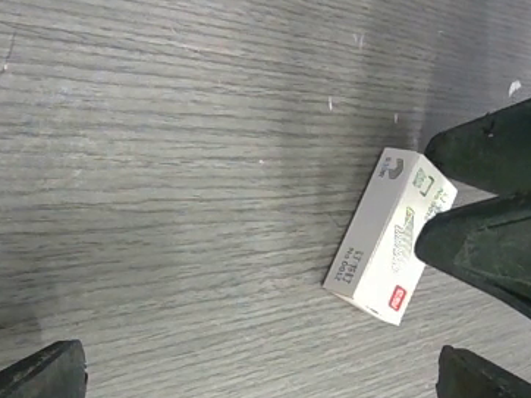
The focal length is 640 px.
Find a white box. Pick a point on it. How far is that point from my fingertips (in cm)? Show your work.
Where the fingertips would meet: at (256, 355), depth ≈ 14.9 cm
White box: at (409, 194), depth ≈ 21.4 cm
Ahead = object depth − fingertip depth = 21.4 − 14.9 = 6.5 cm
Right of the fingertips ≈ 5.1 cm
Down from the fingertips ≈ -4.6 cm
Distance = √(ahead² + right² + down²) = √(6.5² + 5.1² + (-4.6)²) = 9.5 cm
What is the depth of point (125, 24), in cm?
14.8
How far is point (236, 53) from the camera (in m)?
0.172
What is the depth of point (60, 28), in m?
0.139
